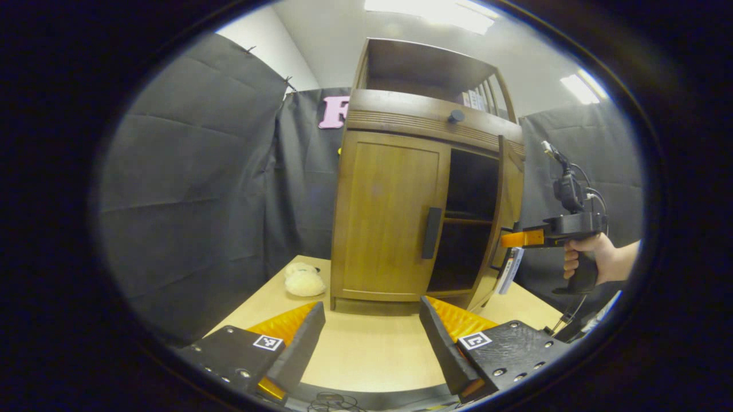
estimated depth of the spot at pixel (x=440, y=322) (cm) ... 8.3
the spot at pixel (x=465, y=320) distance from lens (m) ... 0.079
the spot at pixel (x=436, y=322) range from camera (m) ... 0.084
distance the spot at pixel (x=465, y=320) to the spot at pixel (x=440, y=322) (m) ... 0.016
